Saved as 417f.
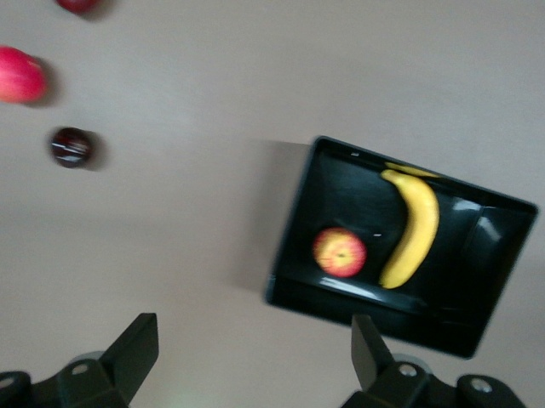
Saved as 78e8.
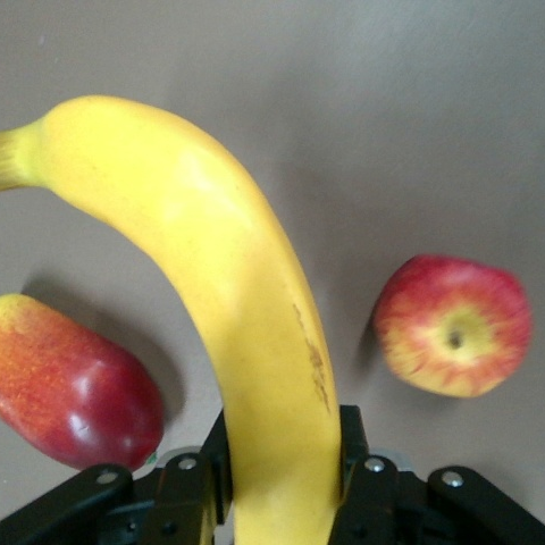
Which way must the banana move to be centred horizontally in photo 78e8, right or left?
right
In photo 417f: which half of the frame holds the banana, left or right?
right
